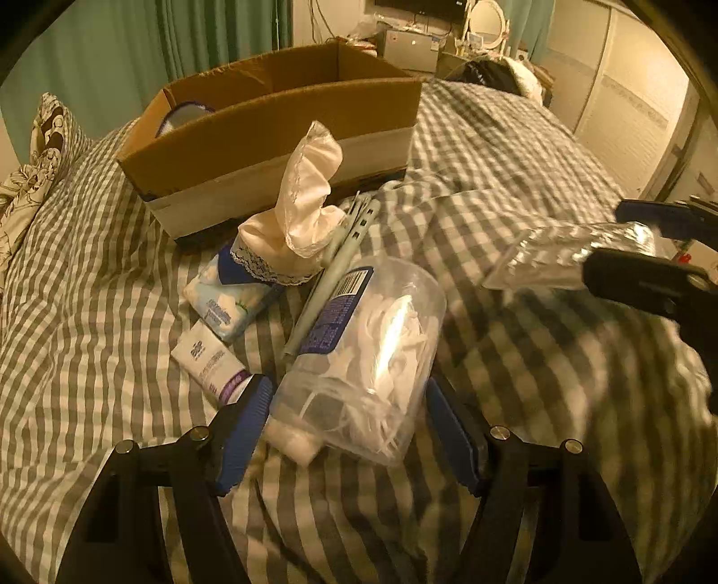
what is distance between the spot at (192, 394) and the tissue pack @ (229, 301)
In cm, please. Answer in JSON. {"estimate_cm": 6.3}
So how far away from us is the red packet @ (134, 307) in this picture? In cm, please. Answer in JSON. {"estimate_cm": null}
